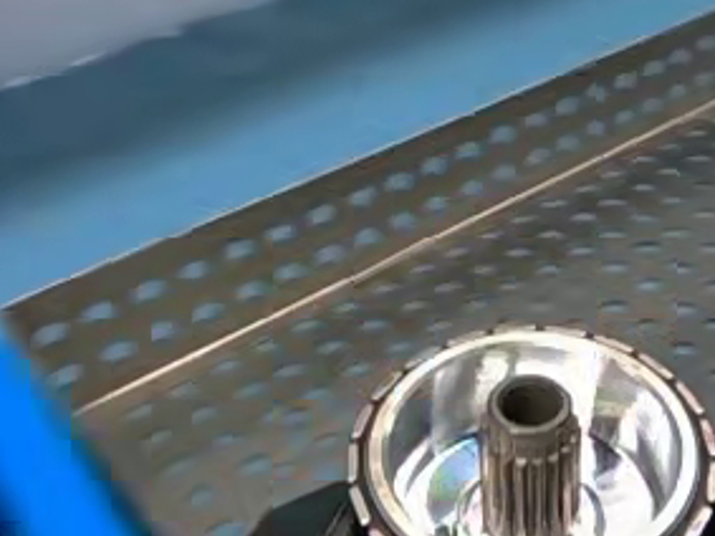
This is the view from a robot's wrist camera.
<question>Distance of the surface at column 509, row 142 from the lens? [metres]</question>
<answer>The surface at column 509, row 142 appears at a camera distance of 0.360 m.</answer>
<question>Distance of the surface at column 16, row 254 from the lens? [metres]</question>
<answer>The surface at column 16, row 254 appears at a camera distance of 0.397 m.</answer>
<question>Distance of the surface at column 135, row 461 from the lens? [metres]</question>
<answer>The surface at column 135, row 461 appears at a camera distance of 0.283 m.</answer>
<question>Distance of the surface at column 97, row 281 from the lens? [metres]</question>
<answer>The surface at column 97, row 281 appears at a camera distance of 0.304 m.</answer>
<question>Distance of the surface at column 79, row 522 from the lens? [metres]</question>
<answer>The surface at column 79, row 522 appears at a camera distance of 0.182 m.</answer>
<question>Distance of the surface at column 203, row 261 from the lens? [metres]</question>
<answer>The surface at column 203, row 261 appears at a camera distance of 0.316 m.</answer>
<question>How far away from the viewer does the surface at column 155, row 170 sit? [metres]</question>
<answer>Relative to the camera, the surface at column 155, row 170 sits at a depth of 0.437 m.</answer>
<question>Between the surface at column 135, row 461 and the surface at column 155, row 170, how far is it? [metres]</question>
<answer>The surface at column 135, row 461 lies at a distance from the surface at column 155, row 170 of about 0.182 m.</answer>
